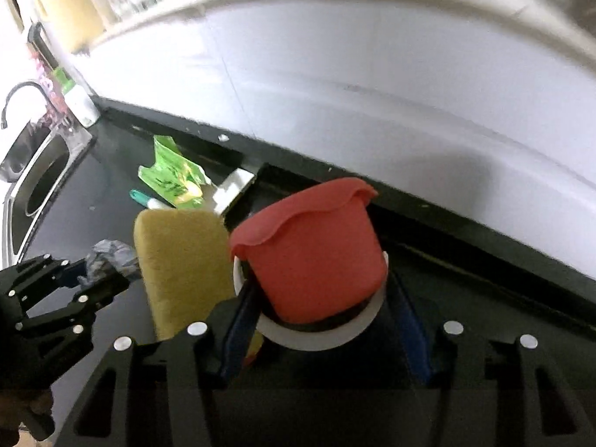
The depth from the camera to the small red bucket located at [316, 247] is 98 millimeters.
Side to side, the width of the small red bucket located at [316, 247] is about 52 millimeters.
